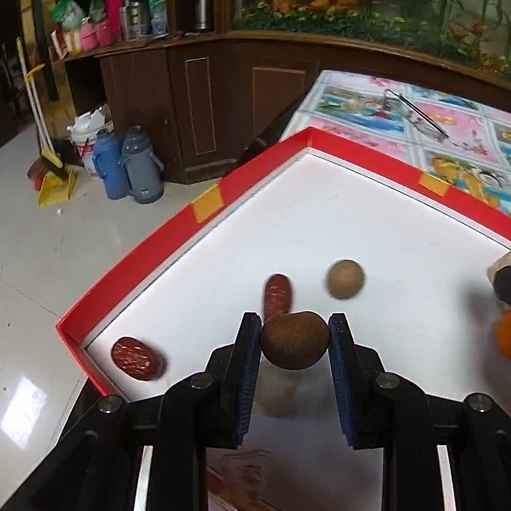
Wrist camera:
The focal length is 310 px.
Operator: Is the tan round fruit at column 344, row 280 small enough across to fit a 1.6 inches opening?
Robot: yes
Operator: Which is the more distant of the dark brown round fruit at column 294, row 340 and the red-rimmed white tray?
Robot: red-rimmed white tray
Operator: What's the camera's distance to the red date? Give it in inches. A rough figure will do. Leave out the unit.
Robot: 6
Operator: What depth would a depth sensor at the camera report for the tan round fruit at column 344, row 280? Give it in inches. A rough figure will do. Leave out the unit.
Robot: 6
